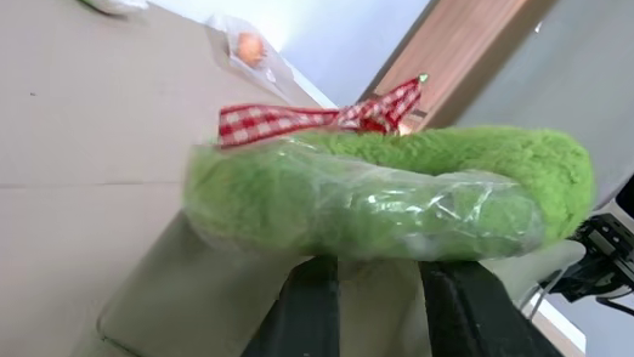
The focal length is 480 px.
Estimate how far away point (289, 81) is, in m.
0.839
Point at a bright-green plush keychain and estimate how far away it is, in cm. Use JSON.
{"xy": [485, 192], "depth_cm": 8.2}
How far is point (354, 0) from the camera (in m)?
1.022
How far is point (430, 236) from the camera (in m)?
0.078
